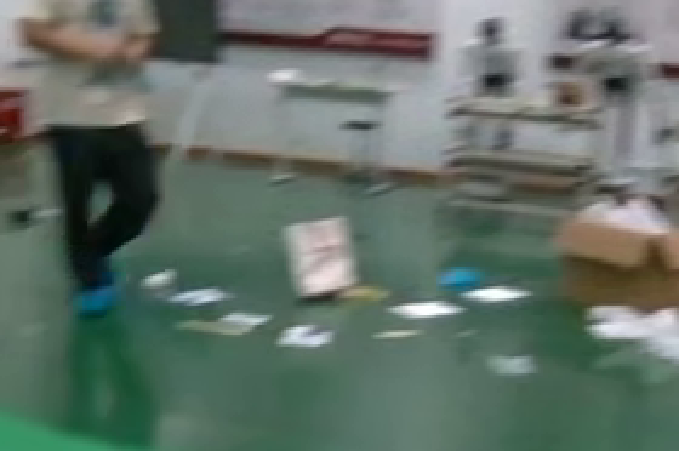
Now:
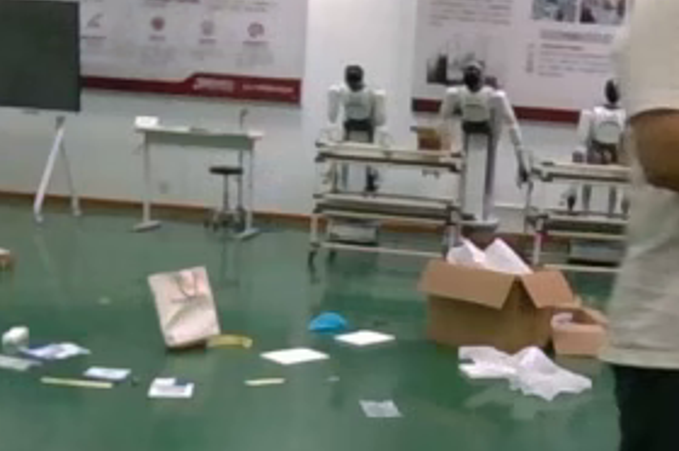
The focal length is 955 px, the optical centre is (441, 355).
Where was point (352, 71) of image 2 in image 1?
[489, 25]
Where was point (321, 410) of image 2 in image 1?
[452, 364]
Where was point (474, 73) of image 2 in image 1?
[614, 28]
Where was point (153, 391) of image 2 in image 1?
[289, 338]
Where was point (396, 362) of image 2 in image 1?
[527, 320]
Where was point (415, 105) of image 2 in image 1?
[553, 60]
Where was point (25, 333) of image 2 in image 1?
[168, 278]
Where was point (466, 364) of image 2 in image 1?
[599, 325]
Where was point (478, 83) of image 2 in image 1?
[618, 38]
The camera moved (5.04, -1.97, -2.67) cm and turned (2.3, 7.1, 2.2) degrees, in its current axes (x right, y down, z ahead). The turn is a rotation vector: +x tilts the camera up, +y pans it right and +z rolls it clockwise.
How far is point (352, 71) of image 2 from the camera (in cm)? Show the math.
In image 1: (489, 25)
Lens distortion: small
With the camera's turn undone = (489, 25) rotated by (-2.3, -7.1, -2.2) degrees = (359, 67)
Parallax in x = 359 - 352 = 7 px, too small to triangulate
Estimated depth ≈ 640.1 cm
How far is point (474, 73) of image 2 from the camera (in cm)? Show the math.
In image 1: (614, 28)
Lens distortion: small
With the camera's turn undone = (614, 28) rotated by (-2.3, -7.1, -2.2) degrees = (481, 70)
Parallax in x = 481 - 474 = 7 px, too small to triangulate
Estimated depth ≈ 650.8 cm
